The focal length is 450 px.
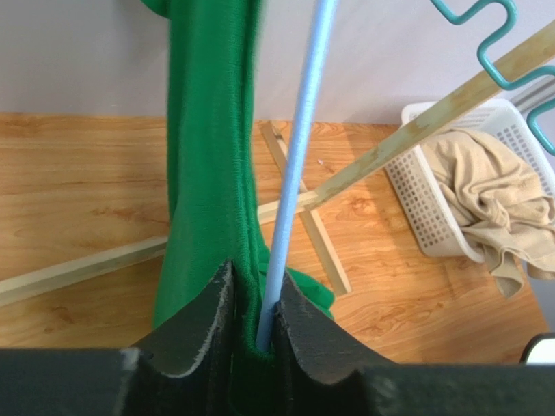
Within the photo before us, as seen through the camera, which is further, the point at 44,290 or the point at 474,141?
the point at 474,141

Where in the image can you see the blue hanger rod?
(303, 119)

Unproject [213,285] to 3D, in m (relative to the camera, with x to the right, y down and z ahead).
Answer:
(-0.017, 0.021, 0.119)

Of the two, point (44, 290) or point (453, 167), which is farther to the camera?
point (453, 167)

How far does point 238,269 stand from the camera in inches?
5.55

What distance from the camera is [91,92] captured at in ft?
1.649

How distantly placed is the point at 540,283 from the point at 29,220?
2.992 ft

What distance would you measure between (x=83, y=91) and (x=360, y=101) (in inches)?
16.59

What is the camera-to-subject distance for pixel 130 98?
1.750ft

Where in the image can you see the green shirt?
(206, 119)

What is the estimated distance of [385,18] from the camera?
53.4 cm

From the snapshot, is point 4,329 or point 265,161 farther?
point 265,161

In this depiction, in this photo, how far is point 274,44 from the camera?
521 mm

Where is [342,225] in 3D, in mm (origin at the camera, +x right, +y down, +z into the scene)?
(97, 27, 680)

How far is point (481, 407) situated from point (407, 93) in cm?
75.7

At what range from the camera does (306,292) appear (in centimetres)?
56.8

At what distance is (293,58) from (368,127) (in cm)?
28.7

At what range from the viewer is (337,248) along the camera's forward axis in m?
0.659

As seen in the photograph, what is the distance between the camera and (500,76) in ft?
1.247
